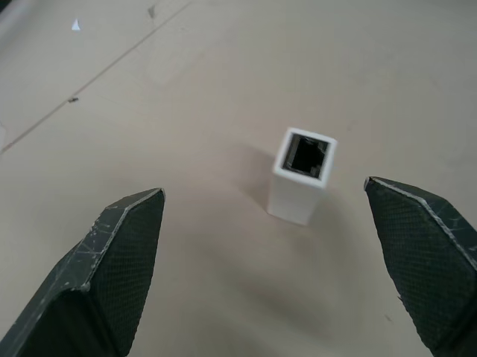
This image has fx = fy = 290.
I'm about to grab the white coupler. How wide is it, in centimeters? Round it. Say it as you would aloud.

Two centimetres

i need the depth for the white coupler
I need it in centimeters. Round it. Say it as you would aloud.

Ten centimetres

